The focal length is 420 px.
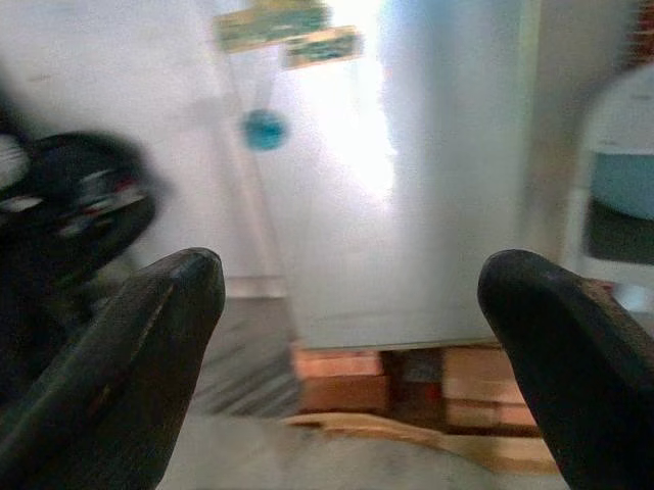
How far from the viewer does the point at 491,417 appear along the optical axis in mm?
820

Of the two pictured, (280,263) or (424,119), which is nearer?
(424,119)

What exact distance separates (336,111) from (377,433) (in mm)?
673

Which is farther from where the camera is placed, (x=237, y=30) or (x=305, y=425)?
(x=305, y=425)

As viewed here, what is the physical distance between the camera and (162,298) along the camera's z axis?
0.072 m

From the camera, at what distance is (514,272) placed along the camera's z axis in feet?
0.300

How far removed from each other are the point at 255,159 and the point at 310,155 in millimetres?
95

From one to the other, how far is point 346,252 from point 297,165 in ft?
0.591

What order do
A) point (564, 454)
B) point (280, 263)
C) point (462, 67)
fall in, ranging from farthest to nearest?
1. point (280, 263)
2. point (462, 67)
3. point (564, 454)

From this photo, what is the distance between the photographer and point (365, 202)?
698 mm

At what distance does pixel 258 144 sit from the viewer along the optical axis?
26.76 inches

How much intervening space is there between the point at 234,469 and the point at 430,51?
2.911ft

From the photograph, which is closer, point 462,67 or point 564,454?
point 564,454

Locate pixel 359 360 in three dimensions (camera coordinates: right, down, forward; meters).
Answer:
(0.065, 0.261, 0.934)

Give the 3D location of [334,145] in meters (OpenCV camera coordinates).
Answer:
(0.007, -0.156, 0.656)

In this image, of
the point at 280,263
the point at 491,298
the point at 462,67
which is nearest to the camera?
the point at 491,298

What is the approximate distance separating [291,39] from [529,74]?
0.330 meters

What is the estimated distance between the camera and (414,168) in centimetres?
65.5

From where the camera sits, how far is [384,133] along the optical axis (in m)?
0.633

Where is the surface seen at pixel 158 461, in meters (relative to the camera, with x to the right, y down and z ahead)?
(-0.029, 0.037, 0.071)

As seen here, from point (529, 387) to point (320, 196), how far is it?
2.081 ft

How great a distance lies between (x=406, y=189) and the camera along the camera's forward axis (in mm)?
675

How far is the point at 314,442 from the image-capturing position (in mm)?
918
